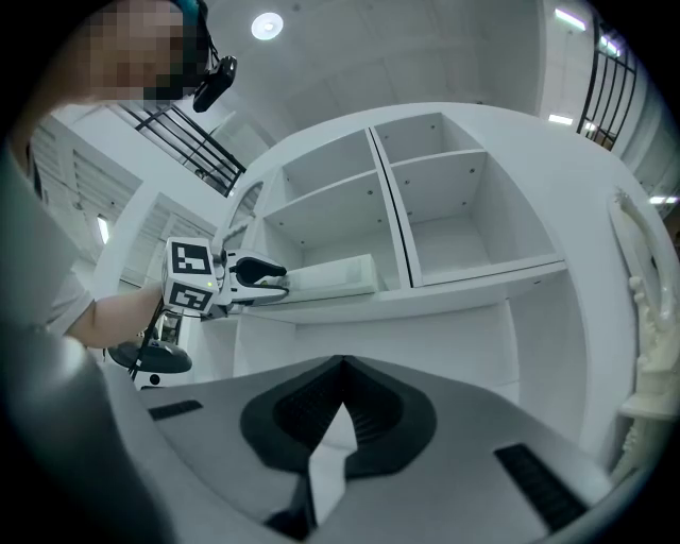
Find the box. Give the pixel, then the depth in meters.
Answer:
(328, 275), 0.278 meters

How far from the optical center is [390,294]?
9.56 inches

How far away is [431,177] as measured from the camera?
1.164 ft

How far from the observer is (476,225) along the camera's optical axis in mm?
423

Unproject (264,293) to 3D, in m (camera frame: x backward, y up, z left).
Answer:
(-0.244, -0.034, 0.128)

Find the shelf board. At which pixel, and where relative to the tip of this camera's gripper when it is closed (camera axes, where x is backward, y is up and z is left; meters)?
(446, 296), offset (-0.127, 0.014, -0.177)

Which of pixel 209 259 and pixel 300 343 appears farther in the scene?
pixel 300 343

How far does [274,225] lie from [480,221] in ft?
2.235

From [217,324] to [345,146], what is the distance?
86.0 centimetres

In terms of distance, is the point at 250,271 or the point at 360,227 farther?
the point at 360,227

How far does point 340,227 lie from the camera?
1.817ft

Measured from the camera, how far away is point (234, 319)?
0.377 meters

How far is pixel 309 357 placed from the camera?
19.72 inches

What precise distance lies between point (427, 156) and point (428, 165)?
0.021m

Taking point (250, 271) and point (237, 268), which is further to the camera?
point (250, 271)

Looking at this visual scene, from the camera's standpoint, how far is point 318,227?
0.554 meters

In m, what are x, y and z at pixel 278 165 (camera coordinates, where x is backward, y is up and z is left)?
(-0.614, 0.485, 0.288)

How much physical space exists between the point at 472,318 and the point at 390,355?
0.821ft

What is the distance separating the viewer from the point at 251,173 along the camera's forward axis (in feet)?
5.580
